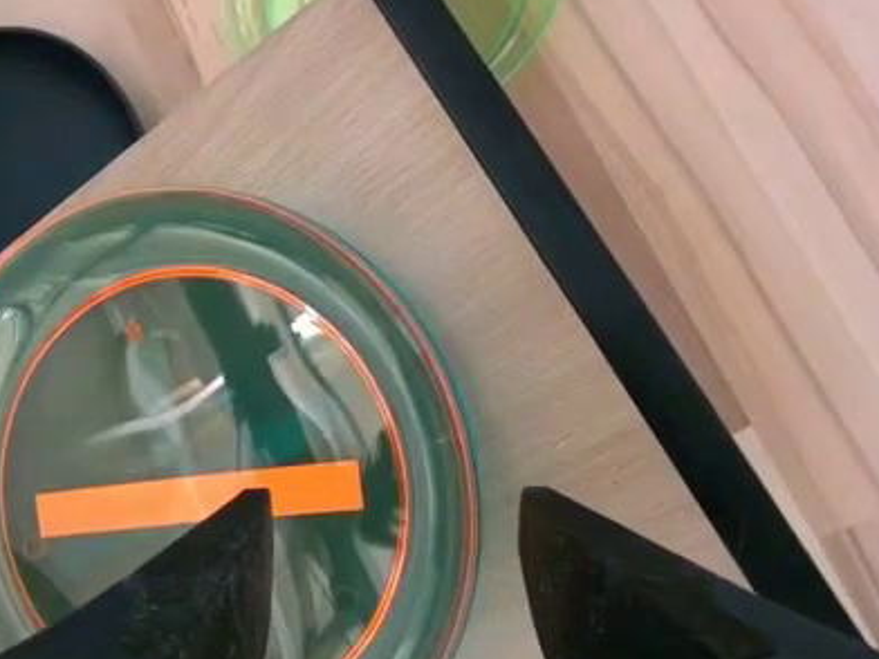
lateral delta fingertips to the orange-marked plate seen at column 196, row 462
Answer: 4.6 centimeters left
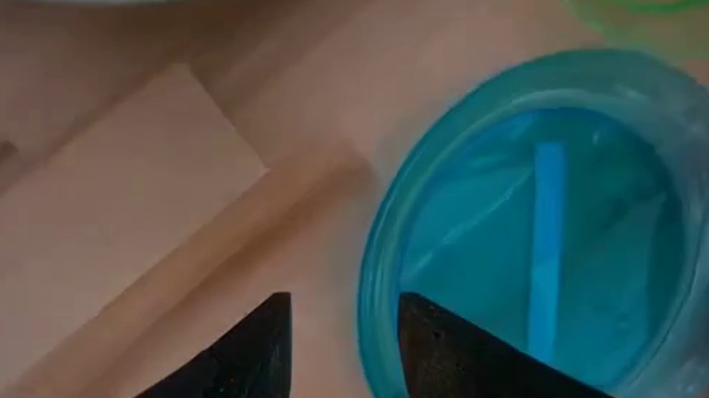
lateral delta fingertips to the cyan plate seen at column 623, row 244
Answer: 11.0 centimeters right
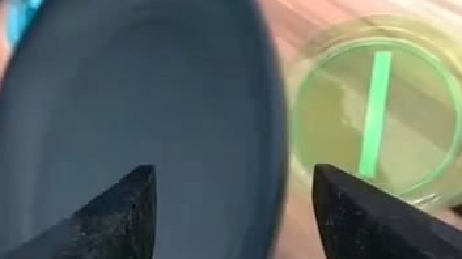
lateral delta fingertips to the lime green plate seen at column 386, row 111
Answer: 12.9 centimeters right
